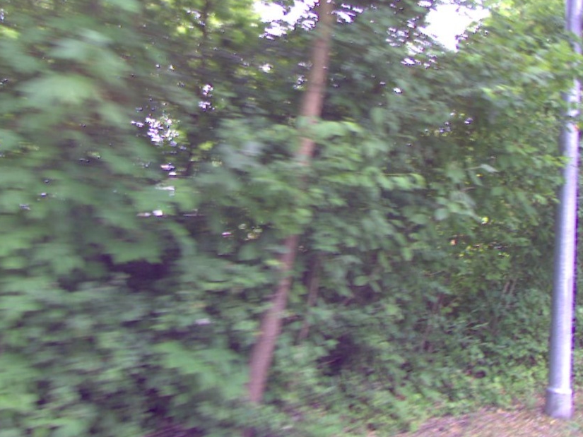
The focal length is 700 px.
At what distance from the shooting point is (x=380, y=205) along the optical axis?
193 inches

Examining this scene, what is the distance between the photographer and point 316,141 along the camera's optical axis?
392cm

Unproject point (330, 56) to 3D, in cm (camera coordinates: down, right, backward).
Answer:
(-84, 19, -389)

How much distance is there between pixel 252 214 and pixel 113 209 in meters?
0.71

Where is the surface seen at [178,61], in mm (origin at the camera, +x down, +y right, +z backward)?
(-826, -613, -3805)

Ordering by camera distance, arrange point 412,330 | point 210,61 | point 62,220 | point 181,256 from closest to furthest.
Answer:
point 62,220 < point 181,256 < point 210,61 < point 412,330

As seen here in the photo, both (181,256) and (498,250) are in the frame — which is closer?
(181,256)

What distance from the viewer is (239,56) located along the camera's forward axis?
3927mm

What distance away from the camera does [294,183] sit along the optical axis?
3.42m

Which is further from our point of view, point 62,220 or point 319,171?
point 319,171

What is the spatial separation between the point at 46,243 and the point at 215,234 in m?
0.93

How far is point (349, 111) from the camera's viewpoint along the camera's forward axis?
3.89m

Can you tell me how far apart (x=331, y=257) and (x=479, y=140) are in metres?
1.83

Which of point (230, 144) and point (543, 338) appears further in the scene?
point (543, 338)

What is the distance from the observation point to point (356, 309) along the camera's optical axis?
4.42 m

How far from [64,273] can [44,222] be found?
0.39 metres

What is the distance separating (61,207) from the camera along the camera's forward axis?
285 cm

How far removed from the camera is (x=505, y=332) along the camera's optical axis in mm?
6658

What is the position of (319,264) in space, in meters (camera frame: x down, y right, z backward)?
(0.24, 0.14, -3.98)

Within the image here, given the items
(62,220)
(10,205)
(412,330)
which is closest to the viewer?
(10,205)

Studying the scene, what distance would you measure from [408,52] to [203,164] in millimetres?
1468

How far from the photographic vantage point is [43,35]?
8.68ft

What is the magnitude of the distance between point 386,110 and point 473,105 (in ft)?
3.11
